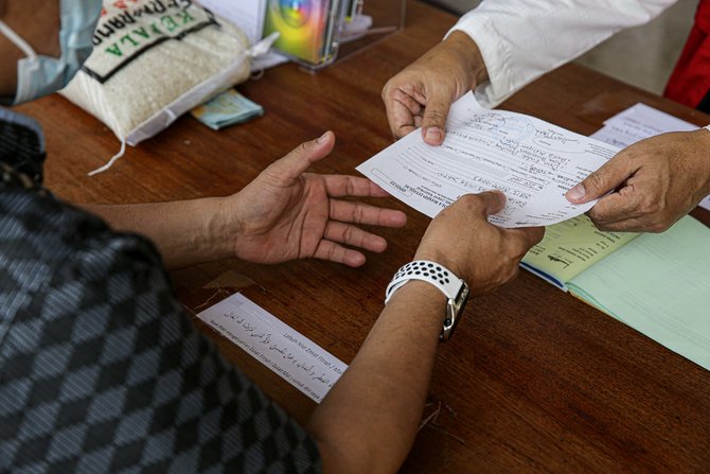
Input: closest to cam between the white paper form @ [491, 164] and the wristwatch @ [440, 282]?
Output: The wristwatch
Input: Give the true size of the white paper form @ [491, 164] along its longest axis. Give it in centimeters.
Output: About 25 cm
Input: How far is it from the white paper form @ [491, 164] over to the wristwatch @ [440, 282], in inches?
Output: About 8 in
